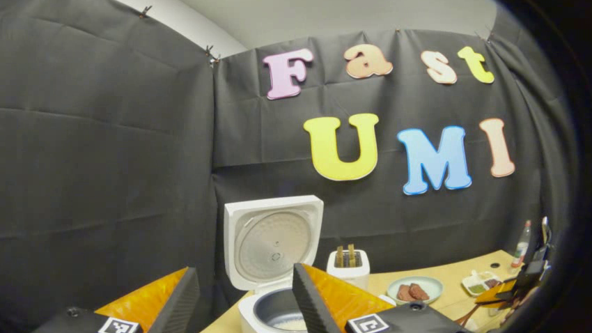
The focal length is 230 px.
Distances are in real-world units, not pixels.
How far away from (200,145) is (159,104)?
356 millimetres

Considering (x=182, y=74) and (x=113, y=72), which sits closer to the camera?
(x=113, y=72)

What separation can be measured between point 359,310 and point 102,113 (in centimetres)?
96.0

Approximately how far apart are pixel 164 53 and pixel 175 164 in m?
0.729

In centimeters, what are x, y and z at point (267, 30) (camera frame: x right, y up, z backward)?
(-25.8, 219.0, -259.8)

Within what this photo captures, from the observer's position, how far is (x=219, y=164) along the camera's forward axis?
1.191 m

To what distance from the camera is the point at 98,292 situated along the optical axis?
43.6 cm

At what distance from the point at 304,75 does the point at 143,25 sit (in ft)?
3.189

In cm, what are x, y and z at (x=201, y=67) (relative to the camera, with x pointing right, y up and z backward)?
(-59.0, 77.0, -125.6)

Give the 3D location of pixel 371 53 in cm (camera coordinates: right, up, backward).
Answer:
(47.4, 71.2, -106.8)

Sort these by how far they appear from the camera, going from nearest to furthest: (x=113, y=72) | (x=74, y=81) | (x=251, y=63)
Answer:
(x=74, y=81), (x=113, y=72), (x=251, y=63)

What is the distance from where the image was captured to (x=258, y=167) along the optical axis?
1.130 m

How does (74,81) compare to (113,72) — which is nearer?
(74,81)

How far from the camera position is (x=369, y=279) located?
763 mm

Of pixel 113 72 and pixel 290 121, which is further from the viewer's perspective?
pixel 290 121

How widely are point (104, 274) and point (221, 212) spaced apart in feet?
2.404

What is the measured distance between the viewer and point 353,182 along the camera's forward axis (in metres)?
1.001

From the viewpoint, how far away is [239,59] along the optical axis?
1337 mm

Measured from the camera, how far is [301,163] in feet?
3.541

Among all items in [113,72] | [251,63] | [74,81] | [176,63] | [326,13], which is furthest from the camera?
[326,13]

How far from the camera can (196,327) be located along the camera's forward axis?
2.701 feet

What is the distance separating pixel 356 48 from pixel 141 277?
1706mm

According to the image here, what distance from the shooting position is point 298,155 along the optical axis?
3.574 ft
